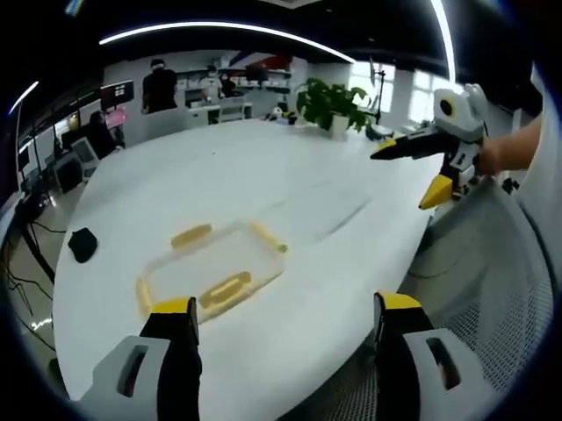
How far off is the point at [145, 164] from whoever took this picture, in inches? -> approx. 19.7 inches
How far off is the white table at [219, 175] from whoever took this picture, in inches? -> approx. 16.7 inches
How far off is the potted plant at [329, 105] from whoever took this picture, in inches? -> approx. 28.0 inches
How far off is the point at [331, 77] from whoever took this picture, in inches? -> approx. 178.4 inches
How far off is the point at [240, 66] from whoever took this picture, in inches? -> approx. 139.0 inches
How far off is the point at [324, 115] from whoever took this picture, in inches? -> approx. 29.8 inches
